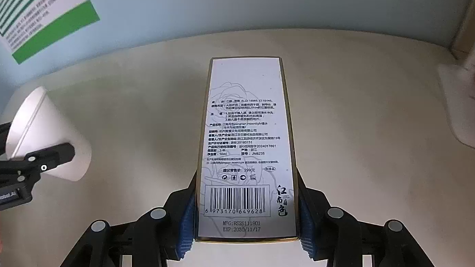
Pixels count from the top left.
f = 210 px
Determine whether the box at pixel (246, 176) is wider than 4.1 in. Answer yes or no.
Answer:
no
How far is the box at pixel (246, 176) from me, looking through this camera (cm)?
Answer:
9 cm
